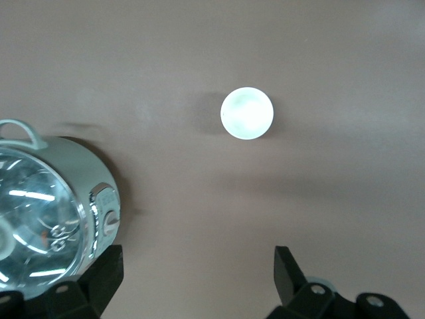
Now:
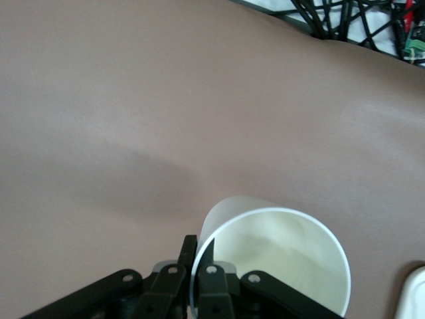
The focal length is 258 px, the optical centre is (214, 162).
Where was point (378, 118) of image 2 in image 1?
out of view
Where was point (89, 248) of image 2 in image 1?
[260, 157]
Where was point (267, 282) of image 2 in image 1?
on the gripper
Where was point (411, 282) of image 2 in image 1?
out of view
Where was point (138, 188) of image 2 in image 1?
[283, 112]
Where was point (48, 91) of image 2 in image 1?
[215, 63]
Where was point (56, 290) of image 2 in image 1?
[245, 186]
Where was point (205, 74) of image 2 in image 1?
[314, 26]
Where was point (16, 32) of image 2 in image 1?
[189, 30]
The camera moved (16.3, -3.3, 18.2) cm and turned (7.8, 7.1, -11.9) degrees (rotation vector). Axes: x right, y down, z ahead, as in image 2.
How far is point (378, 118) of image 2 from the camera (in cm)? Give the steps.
In image 1: out of view, so can't triangulate
Depth by eye ≈ 31.0 cm
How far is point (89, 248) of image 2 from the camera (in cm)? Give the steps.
In image 1: (260, 157)
Lens distortion: small
Corrected for the turn = (260, 157) rotated by (-7.8, -7.1, 11.9) degrees = (224, 198)
Disparity in x = 224 - 89 = 135 px
Pixels from centre = 224 - 214 = 10 px
Depth = (focal length × move right - pixels from centre × move ahead) / disparity = (258 × 16.3 - 10 × 18.2) / 135 = (4205.4 - 182) / 135 = 4023.4 / 135 = 29.8 cm
